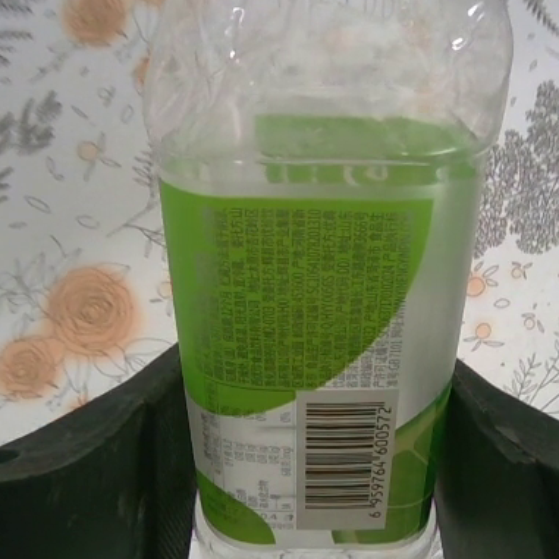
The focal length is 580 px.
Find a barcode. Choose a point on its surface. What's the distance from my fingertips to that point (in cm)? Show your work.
Where the fingertips would meet: at (313, 351), depth: about 14.9 cm
Barcode: at (345, 442), depth: about 10.0 cm
Forward = object depth - fingertip depth = 10.0 - 14.9 = -4.9 cm
Right of the fingertips: about 0.5 cm
Down from the fingertips: about 1.0 cm
Total distance = sqrt(forward^2 + right^2 + down^2) = sqrt((-4.9)^2 + 0.5^2 + 1.0^2) = 5.0 cm
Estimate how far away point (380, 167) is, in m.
0.08
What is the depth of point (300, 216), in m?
0.08
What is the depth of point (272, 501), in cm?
10.7
